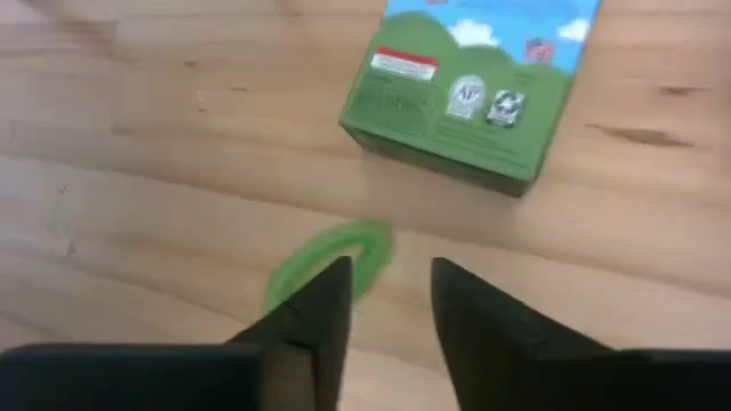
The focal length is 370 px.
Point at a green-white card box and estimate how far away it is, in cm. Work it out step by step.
Location: (464, 97)
Opposite edges: (373, 38), (565, 102)
Size in pixels = √((565 − 373)² + (102 − 38)²) = 202 px
Physical size ≈ 7.2 cm
Depth = focal length × physical size ÷ size in pixels = 370 × 7.2 ÷ 202 = 13.2 cm
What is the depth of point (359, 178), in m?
0.165
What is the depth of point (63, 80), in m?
0.234
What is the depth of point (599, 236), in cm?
13.4
